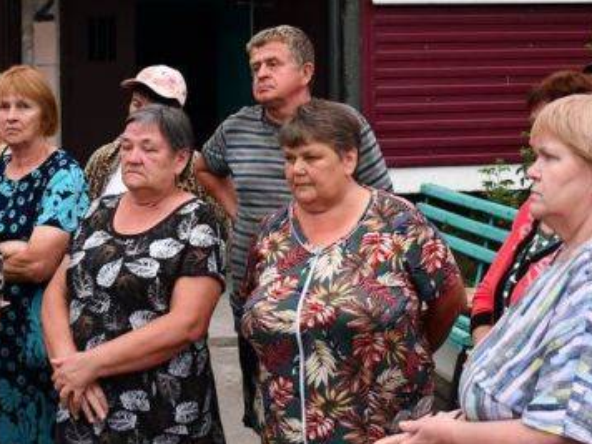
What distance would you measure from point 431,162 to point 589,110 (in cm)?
750

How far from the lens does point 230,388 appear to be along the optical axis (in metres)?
7.76

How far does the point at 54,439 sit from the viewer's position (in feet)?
14.0

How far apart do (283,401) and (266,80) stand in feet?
4.58

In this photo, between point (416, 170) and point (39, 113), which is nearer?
point (39, 113)

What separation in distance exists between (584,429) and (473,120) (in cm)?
782

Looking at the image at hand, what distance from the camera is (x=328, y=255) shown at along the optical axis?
12.1ft

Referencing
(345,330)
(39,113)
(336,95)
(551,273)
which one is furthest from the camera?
(336,95)

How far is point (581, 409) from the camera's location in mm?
2683

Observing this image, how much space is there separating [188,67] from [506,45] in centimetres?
327

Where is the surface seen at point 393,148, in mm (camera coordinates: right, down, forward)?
(737, -554, 10280)

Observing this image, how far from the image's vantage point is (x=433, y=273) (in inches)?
147

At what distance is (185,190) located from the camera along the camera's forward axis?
4611 mm

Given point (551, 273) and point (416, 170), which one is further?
point (416, 170)

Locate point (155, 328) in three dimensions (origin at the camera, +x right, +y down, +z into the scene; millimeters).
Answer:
(-395, 298, 3923)

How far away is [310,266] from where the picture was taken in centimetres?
368

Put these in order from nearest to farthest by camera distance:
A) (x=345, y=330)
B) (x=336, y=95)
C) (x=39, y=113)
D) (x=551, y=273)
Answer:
(x=551, y=273)
(x=345, y=330)
(x=39, y=113)
(x=336, y=95)

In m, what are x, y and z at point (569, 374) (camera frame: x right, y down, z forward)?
(0.54, 0.30, 2.71)

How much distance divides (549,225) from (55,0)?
892 centimetres

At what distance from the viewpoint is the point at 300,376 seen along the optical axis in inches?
144

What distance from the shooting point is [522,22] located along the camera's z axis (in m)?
10.3

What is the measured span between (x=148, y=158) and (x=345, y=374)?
88 centimetres
